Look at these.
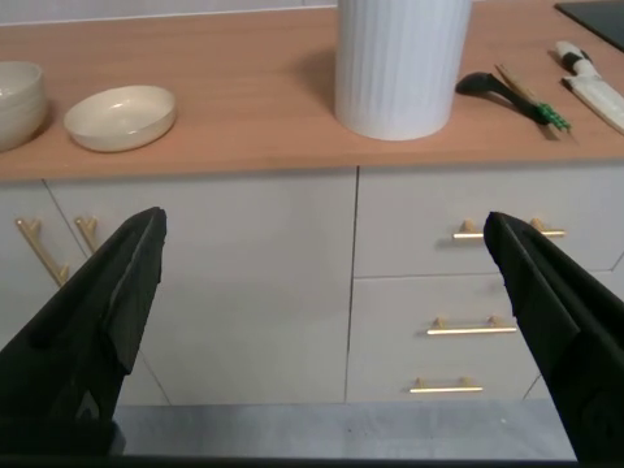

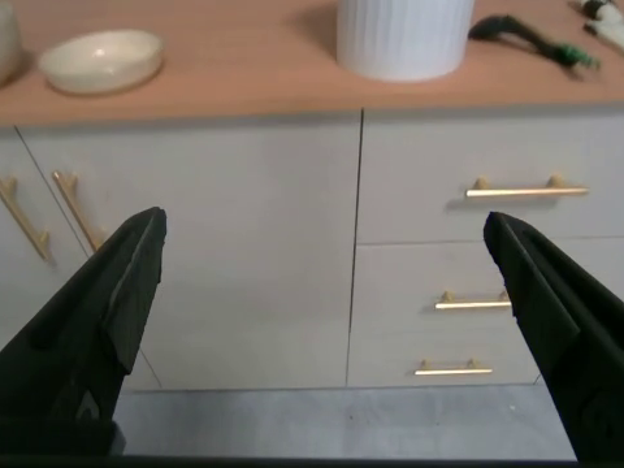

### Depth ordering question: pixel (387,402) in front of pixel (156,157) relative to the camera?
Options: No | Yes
No

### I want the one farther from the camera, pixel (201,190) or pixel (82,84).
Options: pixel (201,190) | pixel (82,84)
pixel (201,190)

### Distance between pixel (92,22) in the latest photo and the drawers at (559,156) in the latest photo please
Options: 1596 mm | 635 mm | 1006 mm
635 mm

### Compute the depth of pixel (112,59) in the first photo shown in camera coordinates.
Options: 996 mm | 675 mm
675 mm

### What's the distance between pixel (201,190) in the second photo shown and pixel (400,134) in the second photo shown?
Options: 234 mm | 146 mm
234 mm

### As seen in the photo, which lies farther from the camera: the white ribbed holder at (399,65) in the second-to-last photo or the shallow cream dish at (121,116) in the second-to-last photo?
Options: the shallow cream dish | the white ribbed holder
the shallow cream dish

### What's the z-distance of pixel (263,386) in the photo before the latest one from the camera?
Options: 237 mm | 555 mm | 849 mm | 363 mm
849 mm

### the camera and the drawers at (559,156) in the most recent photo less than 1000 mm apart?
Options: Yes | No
Yes

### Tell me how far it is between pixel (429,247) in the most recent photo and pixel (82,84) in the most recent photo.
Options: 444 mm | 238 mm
444 mm

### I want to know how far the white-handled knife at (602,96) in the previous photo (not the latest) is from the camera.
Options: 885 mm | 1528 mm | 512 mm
512 mm

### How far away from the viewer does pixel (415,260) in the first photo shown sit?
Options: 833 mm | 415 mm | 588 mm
588 mm

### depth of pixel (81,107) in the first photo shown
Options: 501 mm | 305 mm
501 mm

